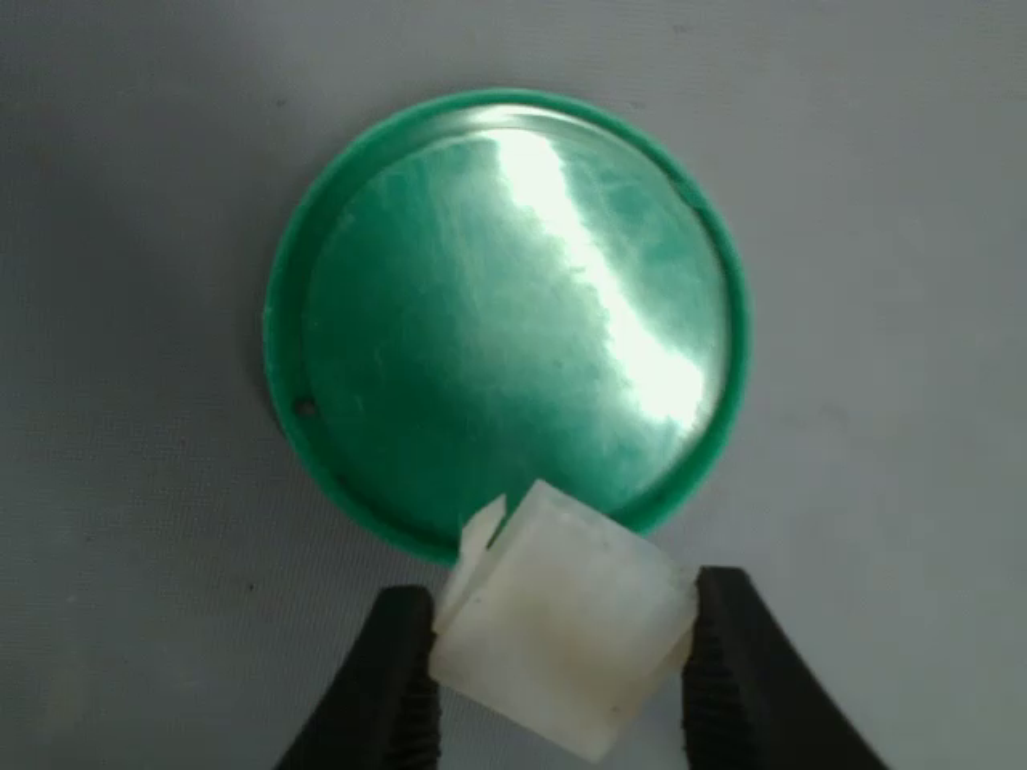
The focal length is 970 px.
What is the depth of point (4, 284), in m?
0.176
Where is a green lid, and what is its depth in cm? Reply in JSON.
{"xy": [504, 308], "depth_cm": 18.0}
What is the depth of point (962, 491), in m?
0.196
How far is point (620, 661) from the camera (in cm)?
12.7
